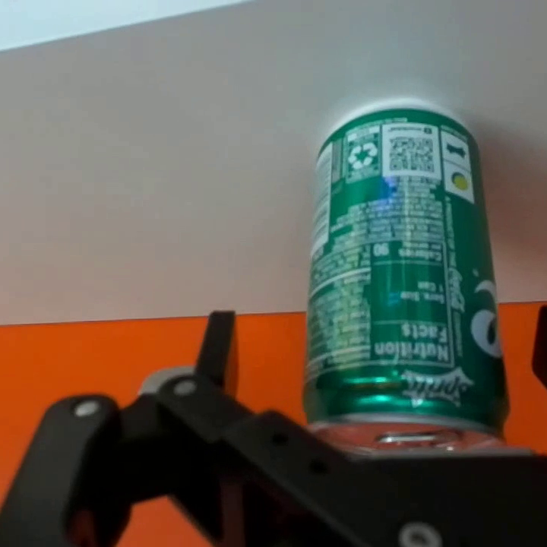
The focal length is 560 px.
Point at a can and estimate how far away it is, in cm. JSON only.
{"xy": [398, 266], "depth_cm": 15.4}
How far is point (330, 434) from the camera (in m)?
0.144
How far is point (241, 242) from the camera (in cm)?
26.7
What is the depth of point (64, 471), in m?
0.092
